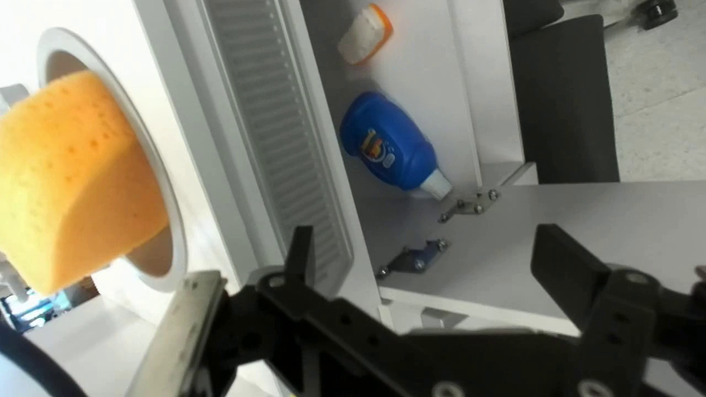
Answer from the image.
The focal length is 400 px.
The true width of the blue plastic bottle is 62 millimetres.
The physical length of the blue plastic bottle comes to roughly 126 millimetres.
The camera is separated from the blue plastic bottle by 382 millimetres.
